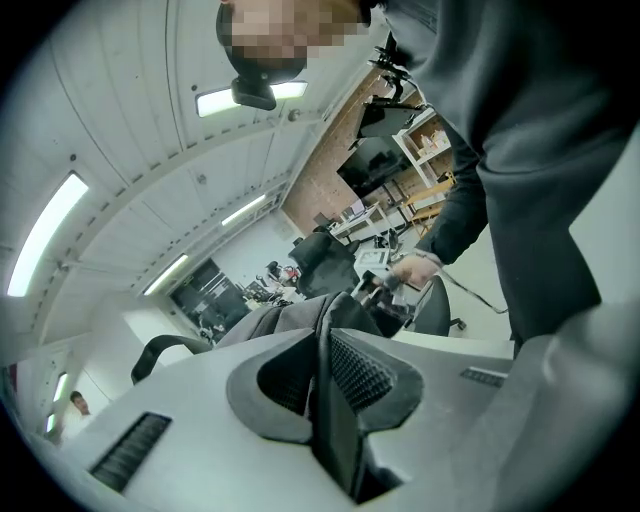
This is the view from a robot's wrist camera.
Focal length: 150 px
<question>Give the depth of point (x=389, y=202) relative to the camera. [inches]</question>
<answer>around 97.8 in</answer>
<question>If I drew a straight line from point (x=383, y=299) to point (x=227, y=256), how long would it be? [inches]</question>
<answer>around 193.1 in</answer>
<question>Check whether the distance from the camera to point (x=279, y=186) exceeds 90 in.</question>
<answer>yes</answer>
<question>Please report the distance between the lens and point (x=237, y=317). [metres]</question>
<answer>around 1.980 m</answer>
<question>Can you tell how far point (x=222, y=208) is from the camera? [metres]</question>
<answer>around 3.208 m</answer>
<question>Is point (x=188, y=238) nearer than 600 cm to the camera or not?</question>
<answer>yes</answer>
